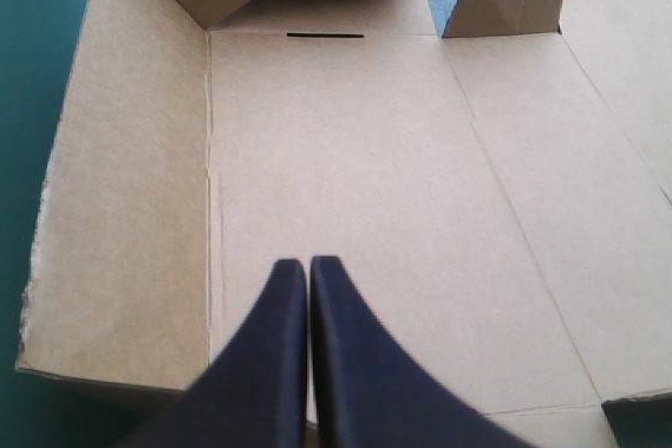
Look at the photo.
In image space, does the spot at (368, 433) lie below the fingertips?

Yes.

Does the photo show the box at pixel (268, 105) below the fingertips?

No.

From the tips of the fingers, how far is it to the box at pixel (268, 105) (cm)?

27.8 centimeters.

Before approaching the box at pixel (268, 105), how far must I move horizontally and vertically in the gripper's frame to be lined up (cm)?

2.2 centimeters to the left, 4.0 centimeters down.

